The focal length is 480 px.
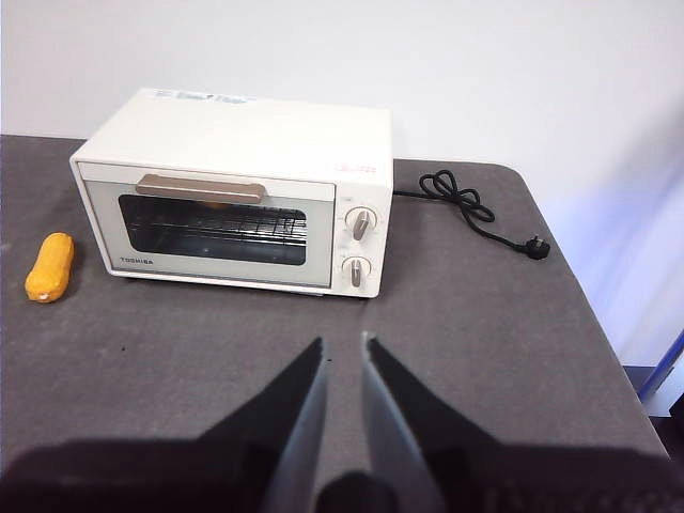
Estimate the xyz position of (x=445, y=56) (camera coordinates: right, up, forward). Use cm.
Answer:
(17.3, 36.5, 88.6)

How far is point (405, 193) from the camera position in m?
0.90

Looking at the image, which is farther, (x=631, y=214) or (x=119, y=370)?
(x=631, y=214)

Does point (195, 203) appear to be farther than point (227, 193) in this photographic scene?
Yes

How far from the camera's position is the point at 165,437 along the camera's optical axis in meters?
0.50

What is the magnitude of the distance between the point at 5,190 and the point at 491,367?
32.22 inches

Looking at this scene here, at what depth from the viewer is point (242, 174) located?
0.53 metres

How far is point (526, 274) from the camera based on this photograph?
0.76 m

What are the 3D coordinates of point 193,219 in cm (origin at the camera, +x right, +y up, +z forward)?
(-19.4, 4.4, 60.0)

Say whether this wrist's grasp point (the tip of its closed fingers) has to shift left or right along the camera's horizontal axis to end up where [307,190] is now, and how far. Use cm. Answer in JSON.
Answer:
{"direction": "left", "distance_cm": 4.9}

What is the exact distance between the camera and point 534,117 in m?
0.97

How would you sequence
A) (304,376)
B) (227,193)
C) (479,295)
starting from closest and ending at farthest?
(304,376) → (227,193) → (479,295)

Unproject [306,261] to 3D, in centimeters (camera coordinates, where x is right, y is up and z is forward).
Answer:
(-5.7, -0.8, 62.0)

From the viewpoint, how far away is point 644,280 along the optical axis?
1286mm

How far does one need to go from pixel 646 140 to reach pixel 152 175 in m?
0.98

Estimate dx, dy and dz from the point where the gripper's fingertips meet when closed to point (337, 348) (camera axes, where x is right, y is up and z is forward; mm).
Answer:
(-17, -94, 479)

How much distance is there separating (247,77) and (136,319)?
1.677 ft

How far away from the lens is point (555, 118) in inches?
38.34

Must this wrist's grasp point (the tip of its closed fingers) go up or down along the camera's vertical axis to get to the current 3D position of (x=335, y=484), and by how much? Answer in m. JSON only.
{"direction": "down", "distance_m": 0.191}

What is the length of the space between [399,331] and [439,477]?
0.59m

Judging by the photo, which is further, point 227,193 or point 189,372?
point 189,372

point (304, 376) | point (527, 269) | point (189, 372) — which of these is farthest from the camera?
point (527, 269)

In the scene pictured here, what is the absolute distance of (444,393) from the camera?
575 millimetres

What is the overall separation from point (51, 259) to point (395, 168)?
2.053 feet

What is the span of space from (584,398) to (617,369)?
0.08 m

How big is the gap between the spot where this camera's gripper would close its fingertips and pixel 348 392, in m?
0.45

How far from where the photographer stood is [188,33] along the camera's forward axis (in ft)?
2.80
